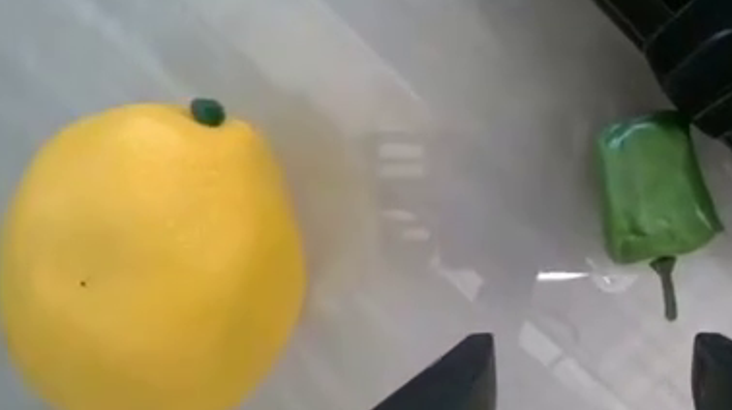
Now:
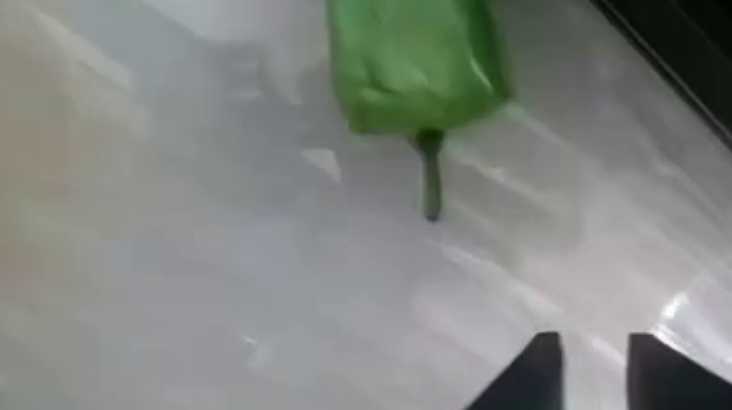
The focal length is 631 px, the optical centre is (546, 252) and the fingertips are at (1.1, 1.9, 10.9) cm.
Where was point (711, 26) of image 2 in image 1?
out of view
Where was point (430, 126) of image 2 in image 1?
[667, 255]
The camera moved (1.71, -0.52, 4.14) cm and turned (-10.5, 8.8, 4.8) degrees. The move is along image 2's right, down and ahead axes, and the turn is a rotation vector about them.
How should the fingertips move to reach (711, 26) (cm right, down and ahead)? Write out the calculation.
In image 1: out of view, so can't triangulate
Depth ≈ 10.1 cm
Right of the camera = (x - centre x) · depth / focal length = (711 - 546) · 10.1 / 631 = 2.6 cm
Down from the camera = (y - centre y) · depth / focal length = (26 - 252) · 10.1 / 631 = -3.6 cm
Offset = (right, down, depth) - fingertips = (2.6, -3.6, 10.1) - (1.1, 1.9, 10.9) = (1.5, -5.5, -0.8) cm
Between the fingers? no
